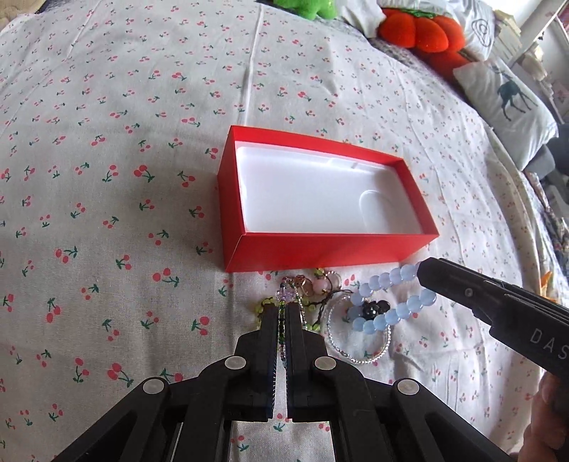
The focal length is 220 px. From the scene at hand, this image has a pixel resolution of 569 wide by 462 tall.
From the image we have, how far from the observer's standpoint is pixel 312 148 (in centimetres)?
21.3

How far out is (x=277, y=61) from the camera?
0.33 m

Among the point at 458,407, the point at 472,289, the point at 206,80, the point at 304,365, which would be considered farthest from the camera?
the point at 206,80

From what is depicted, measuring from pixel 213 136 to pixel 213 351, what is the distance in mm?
188

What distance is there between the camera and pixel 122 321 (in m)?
0.14

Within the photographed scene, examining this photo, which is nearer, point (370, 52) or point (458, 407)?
point (458, 407)

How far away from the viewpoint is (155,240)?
0.17 meters

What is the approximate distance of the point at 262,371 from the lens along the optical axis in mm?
74

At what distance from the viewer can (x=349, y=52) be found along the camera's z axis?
38.4 centimetres

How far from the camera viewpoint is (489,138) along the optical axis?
0.49m

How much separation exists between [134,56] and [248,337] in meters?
0.36

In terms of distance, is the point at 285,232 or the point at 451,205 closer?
the point at 285,232

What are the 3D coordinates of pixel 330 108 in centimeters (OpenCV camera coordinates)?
(5.9, -16.8, 30.6)

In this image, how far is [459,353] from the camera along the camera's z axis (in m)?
0.22

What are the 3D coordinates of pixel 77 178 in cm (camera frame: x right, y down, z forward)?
(-17.2, -5.0, 16.3)

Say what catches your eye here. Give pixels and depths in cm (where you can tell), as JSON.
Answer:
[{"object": "orange cushion", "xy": [420, 28]}, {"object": "open red box", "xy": [331, 252], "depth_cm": 18.9}, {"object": "black charm", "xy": [373, 309], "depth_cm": 19.7}, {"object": "pale blue bead bracelet", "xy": [395, 311]}, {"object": "clear bead bracelet", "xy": [355, 352]}, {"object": "deer-print pillow", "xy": [509, 102]}]

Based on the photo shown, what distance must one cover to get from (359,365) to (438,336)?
10.3 centimetres

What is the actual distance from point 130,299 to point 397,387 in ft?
0.54
